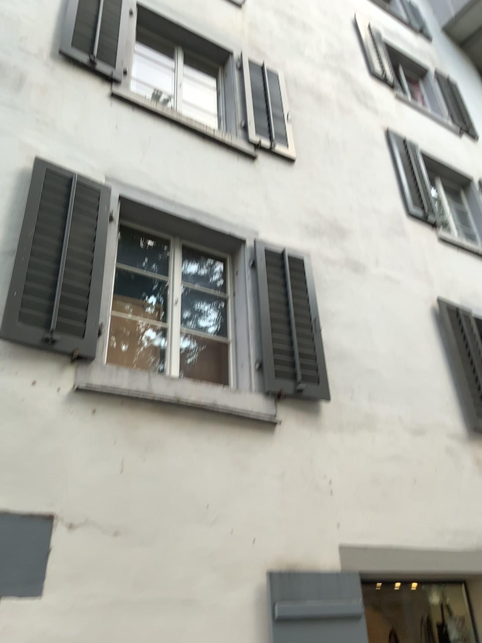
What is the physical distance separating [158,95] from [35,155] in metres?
1.52

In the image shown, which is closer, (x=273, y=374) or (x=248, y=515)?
(x=248, y=515)

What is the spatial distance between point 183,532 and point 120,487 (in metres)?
0.44

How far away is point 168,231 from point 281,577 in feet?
8.53

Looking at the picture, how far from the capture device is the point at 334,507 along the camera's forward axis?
11.9ft

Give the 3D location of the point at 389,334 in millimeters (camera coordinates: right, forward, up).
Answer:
(1343, 4898, -130)

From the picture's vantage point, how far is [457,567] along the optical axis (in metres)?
3.94

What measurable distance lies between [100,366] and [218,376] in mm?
1084

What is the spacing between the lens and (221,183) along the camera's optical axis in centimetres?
467

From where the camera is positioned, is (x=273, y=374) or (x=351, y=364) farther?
(x=351, y=364)

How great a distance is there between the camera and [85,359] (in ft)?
10.5

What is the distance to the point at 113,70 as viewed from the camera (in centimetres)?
452

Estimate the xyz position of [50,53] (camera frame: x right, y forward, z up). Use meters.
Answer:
(-1.51, 4.22, 2.10)

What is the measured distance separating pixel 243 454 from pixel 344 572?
96cm

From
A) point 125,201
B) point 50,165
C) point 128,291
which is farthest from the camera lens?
point 128,291

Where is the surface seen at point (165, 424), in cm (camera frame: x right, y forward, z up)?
(-47, 331, -65)

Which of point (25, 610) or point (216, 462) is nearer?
point (25, 610)

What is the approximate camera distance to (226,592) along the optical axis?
9.82ft

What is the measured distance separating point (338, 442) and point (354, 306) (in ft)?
4.47

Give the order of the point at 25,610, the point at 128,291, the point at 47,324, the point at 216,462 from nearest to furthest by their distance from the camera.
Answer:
the point at 25,610 < the point at 47,324 < the point at 216,462 < the point at 128,291

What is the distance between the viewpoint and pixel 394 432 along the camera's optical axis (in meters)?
4.32

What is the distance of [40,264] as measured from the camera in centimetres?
325

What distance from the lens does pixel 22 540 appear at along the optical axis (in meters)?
2.62
